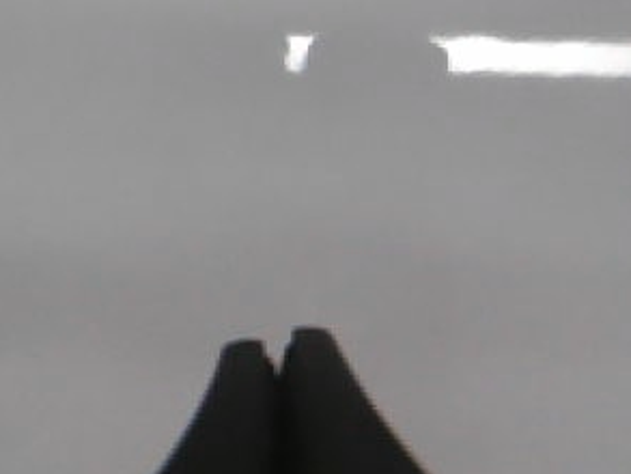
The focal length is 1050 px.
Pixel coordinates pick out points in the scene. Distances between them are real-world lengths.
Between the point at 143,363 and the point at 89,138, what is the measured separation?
67 millimetres

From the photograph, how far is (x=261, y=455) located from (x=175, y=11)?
21.6 centimetres

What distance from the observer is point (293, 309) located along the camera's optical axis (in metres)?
0.304

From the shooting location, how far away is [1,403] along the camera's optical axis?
317mm

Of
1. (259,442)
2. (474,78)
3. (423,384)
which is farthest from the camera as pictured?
(423,384)

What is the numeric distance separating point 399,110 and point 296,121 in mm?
29

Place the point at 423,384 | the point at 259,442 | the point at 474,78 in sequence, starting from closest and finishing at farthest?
1. the point at 259,442
2. the point at 474,78
3. the point at 423,384

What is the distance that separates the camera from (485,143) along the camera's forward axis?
0.289 meters

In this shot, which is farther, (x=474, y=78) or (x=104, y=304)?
(x=104, y=304)

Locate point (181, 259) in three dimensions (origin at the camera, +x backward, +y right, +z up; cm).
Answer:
(-30.3, -3.8, -0.6)

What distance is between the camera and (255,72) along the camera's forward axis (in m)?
0.289

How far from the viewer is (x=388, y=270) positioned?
29.9 cm

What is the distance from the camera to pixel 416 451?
310 mm

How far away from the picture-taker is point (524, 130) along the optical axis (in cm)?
28.7

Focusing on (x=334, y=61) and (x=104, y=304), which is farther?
(x=104, y=304)

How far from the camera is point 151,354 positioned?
0.310 meters

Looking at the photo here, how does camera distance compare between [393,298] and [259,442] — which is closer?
[259,442]

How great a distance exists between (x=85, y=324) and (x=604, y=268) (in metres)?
0.148

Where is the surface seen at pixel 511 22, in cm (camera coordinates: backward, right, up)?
(-28.1, 5.3, 5.8)

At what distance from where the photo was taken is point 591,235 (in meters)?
0.292

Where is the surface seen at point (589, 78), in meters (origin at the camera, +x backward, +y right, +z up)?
(-0.282, 0.073, 0.042)

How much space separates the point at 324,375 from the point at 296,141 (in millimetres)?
193

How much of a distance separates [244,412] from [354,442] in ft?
0.036
